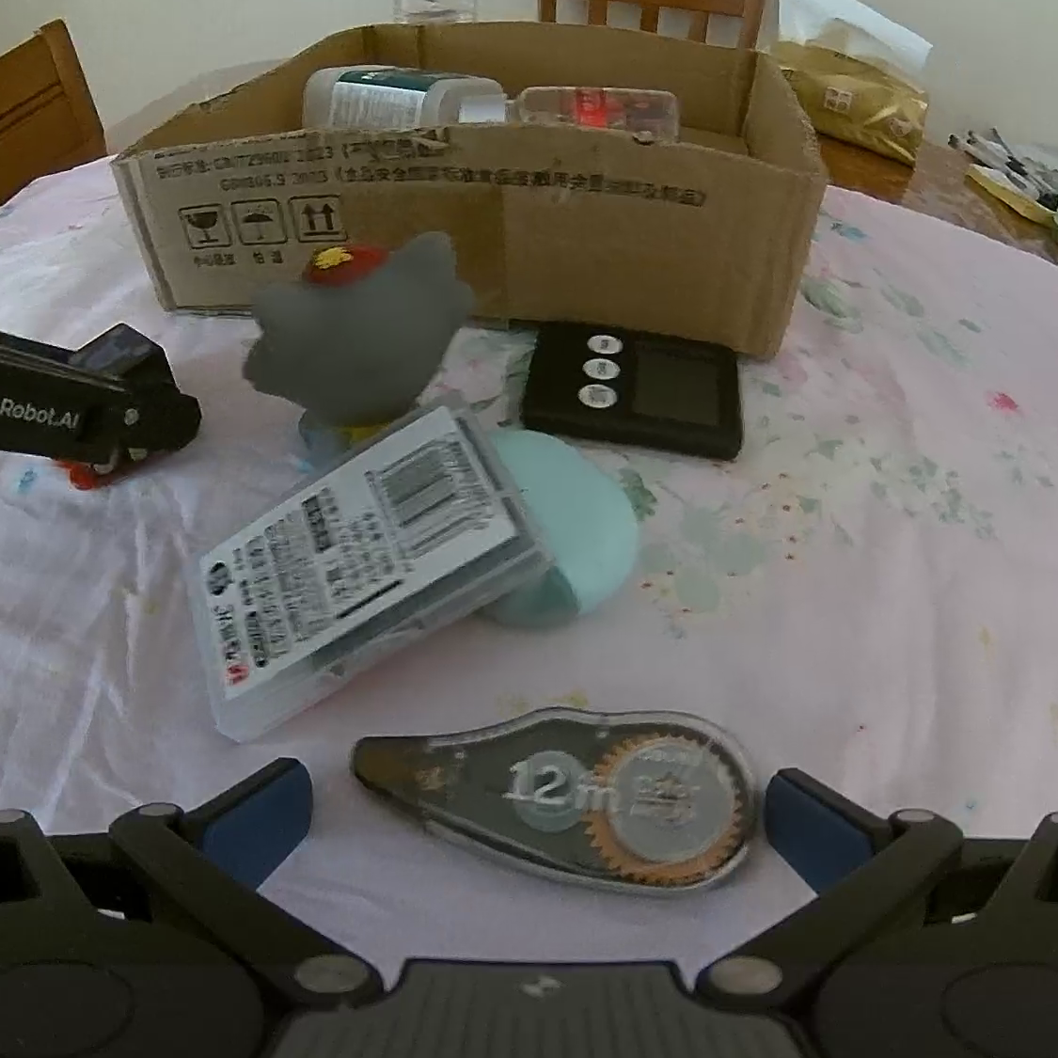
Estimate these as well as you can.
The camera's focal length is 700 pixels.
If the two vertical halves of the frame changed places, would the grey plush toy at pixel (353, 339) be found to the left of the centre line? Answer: no
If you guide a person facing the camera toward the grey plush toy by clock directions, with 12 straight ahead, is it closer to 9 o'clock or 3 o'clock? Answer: 3 o'clock
